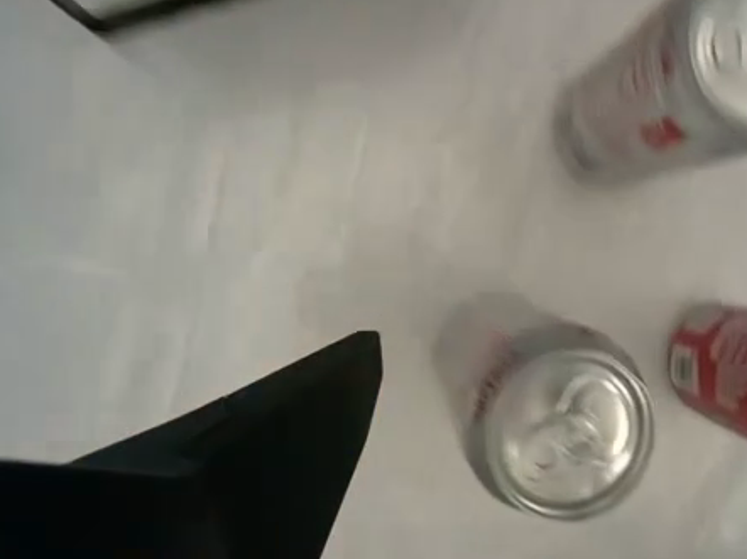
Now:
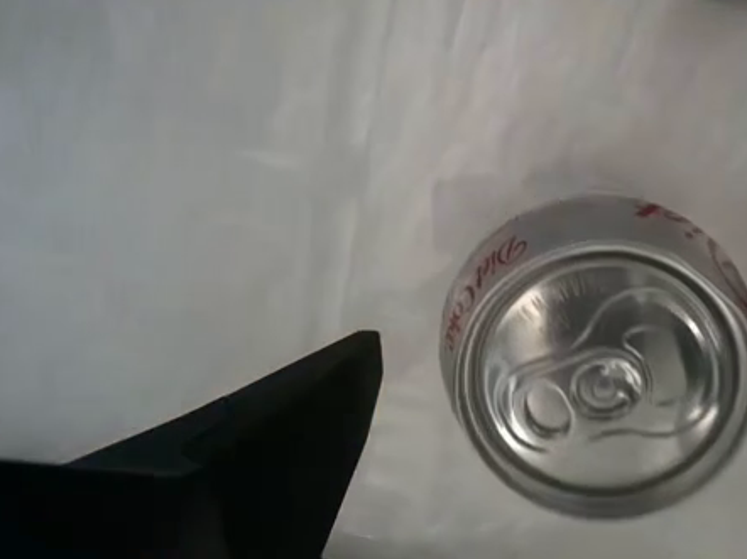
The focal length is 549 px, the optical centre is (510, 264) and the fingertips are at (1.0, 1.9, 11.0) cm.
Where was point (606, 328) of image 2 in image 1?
[572, 401]
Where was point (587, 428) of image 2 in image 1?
[566, 463]
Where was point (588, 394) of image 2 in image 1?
[567, 442]
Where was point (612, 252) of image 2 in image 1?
[573, 357]
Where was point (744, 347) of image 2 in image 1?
[646, 407]
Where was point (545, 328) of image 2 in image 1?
[539, 404]
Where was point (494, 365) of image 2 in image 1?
[510, 429]
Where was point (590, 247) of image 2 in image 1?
[561, 355]
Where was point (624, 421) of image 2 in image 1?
[587, 456]
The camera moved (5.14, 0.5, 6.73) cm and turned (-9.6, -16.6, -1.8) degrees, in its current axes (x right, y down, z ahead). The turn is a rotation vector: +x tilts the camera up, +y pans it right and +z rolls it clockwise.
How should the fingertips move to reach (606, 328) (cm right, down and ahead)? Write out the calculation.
Same point in image 1: (572, 401)
Lens distortion: small
Corrected for the turn = (572, 401) rotated by (9.6, 16.6, 1.8) degrees = (736, 317)
Parallax in x = 736 - 606 = 130 px
Pixels from centre = 736 - 510 = 226 px
Depth = (focal length × move right - pixels from centre × move ahead) / parallax = (549 × 5.14 - 226 × 6.73) / 130 = (2821.86 - 1520.98) / 130 = 1300.88 / 130 = 10.0 cm
Right of the camera = (x - centre x) × depth / focal length = (606 - 510) × 10.0 / 549 = 1.7 cm
Down from the camera = (y - centre y) × depth / focal length = (328 - 264) × 10.0 / 549 = 1.2 cm
From the fingertips = (right, down, depth) - fingertips = (1.7, 1.2, 10.0) - (1.0, 1.9, 11.0) = (0.7, -0.7, -1.0) cm
Between the fingers? maybe
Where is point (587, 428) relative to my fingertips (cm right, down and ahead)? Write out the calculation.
Same point in image 1: (566, 463)
Lens distortion: small
Corrected for the turn = (566, 463) rotated by (9.6, 16.6, 1.8) degrees = (725, 378)
Parallax in x = 725 - 587 = 138 px
Pixels from centre = 725 - 510 = 215 px
Depth = (focal length × move right - pixels from centre × move ahead) / parallax = (549 × 5.14 - 215 × 6.73) / 138 = (2821.86 - 1446.95) / 138 = 1374.91 / 138 = 10.0 cm
Right of the camera = (x - centre x) × depth / focal length = (587 - 510) × 10.0 / 549 = 1.4 cm
Down from the camera = (y - centre y) × depth / focal length = (428 - 264) × 10.0 / 549 = 3.0 cm
From the fingertips = (right, down, depth) - fingertips = (1.4, 3.0, 10.0) - (1.0, 1.9, 11.0) = (0.4, 1.1, -1.0) cm
Between the fingers? yes
